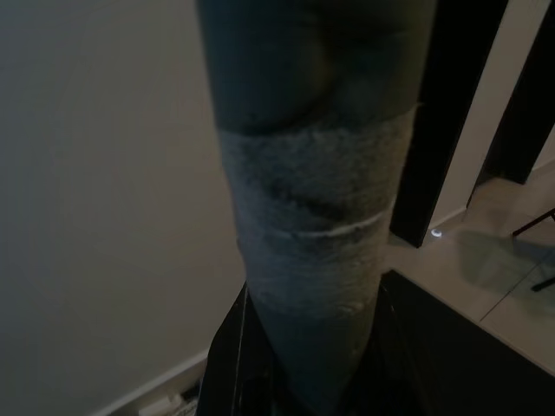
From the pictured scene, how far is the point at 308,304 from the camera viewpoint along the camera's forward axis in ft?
0.204

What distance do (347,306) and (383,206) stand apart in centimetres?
1.8

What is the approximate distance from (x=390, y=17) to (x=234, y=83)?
0.070 ft

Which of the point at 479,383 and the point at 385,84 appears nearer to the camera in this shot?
the point at 385,84

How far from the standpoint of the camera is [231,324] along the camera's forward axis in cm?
7.6

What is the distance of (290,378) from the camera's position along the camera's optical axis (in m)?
0.067

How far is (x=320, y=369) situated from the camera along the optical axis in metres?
0.065

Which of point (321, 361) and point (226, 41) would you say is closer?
point (226, 41)

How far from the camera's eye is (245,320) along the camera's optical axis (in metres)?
0.074

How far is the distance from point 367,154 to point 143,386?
2.955 feet

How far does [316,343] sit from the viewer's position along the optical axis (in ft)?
0.212

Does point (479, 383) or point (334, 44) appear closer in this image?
point (334, 44)

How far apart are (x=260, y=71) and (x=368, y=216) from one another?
2.6 centimetres

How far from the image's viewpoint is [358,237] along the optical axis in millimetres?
54

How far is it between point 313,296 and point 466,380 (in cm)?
4.0

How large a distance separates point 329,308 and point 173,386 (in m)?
0.900

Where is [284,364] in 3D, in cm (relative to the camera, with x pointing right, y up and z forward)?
(0.1, -3.0, 6.7)

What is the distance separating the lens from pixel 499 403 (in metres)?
0.070

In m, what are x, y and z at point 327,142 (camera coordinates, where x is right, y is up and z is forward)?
(0.007, 0.008, 0.048)

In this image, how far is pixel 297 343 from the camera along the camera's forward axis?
0.066 meters

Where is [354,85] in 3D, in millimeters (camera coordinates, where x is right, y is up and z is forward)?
(10, 15, 45)
